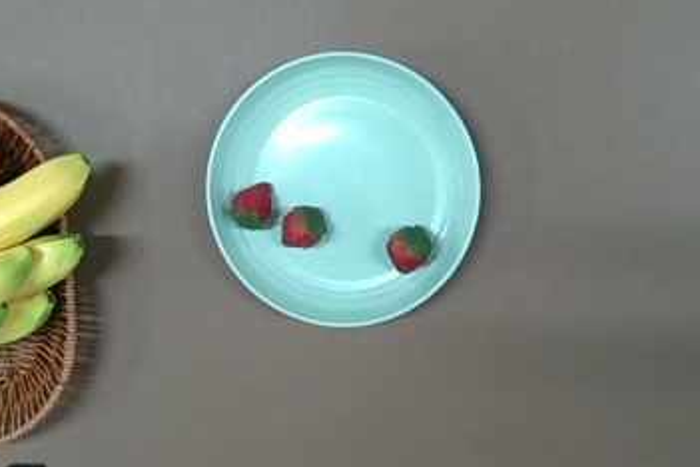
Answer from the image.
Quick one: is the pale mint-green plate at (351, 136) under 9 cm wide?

No

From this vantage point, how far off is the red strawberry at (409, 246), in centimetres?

Roughly 55.4 cm.

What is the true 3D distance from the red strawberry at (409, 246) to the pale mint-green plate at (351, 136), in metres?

Looks like 0.094 m.

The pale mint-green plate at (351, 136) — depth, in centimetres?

Close to 57.8 cm.

